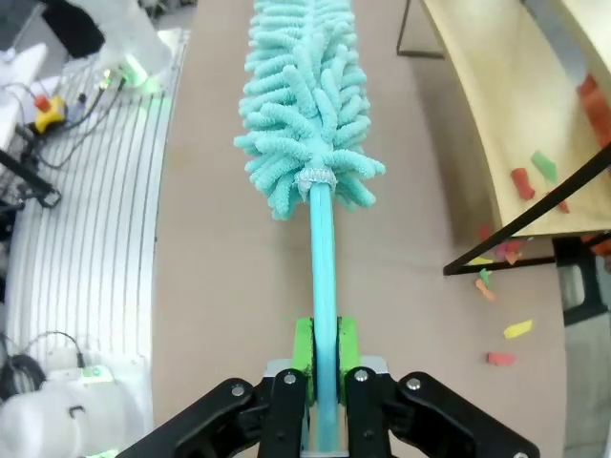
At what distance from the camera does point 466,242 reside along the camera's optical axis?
1.358ft

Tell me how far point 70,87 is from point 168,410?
0.891m

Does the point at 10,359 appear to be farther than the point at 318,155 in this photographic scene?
Yes

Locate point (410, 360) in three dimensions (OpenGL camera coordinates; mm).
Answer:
(137, -146, -387)

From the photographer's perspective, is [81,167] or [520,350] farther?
[81,167]

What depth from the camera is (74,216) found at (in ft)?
2.201

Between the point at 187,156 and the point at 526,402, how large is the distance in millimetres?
601

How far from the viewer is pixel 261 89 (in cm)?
16.7

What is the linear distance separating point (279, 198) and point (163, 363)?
37.3cm

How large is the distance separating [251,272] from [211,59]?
1.331 feet

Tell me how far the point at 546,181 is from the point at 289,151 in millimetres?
254

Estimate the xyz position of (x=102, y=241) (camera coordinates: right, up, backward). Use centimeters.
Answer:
(-40.8, -0.6, -66.1)

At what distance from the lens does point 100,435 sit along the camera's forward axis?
14.91 inches

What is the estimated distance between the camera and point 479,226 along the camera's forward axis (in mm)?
416

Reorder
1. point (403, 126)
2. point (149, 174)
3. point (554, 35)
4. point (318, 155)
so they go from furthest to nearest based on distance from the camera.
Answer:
1. point (149, 174)
2. point (403, 126)
3. point (554, 35)
4. point (318, 155)

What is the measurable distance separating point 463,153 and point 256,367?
1.329ft

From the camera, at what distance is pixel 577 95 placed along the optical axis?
0.895 feet

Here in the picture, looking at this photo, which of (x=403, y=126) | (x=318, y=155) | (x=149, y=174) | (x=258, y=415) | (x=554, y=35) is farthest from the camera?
(x=149, y=174)

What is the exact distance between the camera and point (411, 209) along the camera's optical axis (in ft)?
1.438

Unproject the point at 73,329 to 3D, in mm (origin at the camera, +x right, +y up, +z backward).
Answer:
(-464, -189, -608)

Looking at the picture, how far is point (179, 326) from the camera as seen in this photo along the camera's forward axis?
44.7 centimetres

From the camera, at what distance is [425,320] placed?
15.65 inches

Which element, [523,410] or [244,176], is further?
[244,176]
